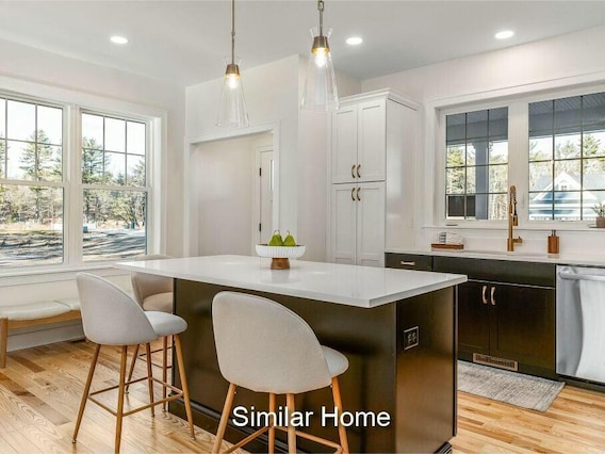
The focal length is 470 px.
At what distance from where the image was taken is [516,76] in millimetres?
4150

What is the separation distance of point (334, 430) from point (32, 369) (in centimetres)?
278

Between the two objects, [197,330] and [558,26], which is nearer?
[197,330]

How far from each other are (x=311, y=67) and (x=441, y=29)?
6.40 feet

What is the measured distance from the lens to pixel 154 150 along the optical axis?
17.4 ft

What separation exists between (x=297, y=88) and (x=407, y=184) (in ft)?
4.69

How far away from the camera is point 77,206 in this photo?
4608 millimetres

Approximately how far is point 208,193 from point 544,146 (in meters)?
3.69

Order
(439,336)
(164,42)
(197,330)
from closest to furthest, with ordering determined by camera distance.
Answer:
(439,336)
(197,330)
(164,42)

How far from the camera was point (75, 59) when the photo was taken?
453cm

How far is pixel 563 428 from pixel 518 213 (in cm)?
204

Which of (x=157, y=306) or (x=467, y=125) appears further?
(x=467, y=125)

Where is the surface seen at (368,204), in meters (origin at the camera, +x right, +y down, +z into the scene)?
(0.63, -0.22, 4.46)

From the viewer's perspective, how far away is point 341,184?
4625 mm

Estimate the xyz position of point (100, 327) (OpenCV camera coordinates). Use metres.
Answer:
(-1.00, 0.50, 2.30)

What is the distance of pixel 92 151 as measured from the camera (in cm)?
479

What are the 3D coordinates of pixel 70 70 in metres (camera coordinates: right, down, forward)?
(-2.26, -1.52, 4.52)

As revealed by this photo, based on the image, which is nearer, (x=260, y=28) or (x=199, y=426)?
(x=199, y=426)

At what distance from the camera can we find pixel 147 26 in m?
3.73

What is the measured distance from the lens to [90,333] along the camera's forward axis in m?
2.37

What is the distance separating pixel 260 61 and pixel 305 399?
3.39m

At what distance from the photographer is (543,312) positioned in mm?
3497

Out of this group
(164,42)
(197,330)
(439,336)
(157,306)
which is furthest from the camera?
(164,42)
